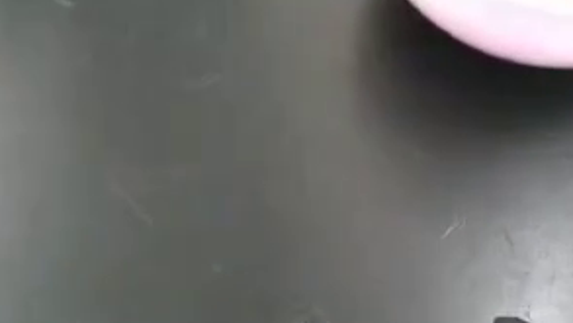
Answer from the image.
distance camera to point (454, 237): 26 centimetres.
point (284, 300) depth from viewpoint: 26 centimetres.
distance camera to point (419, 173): 28 centimetres.
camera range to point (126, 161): 30 centimetres.
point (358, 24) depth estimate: 31 centimetres.
